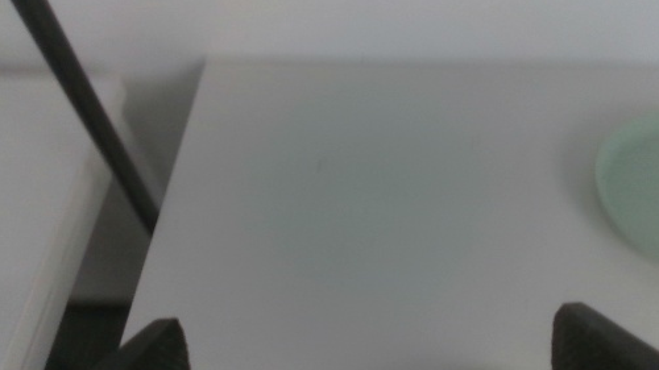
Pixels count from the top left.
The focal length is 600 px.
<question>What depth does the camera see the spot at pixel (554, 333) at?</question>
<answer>roughly 0.115 m</answer>
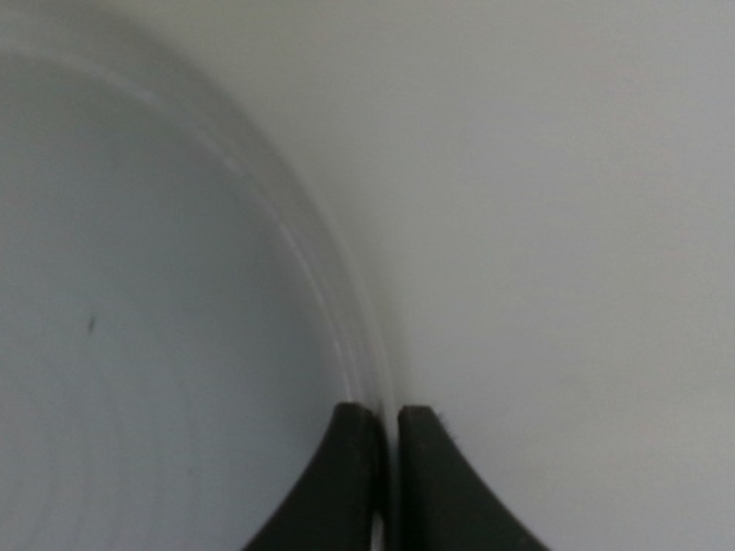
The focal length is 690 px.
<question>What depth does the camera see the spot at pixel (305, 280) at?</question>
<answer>roughly 0.126 m</answer>
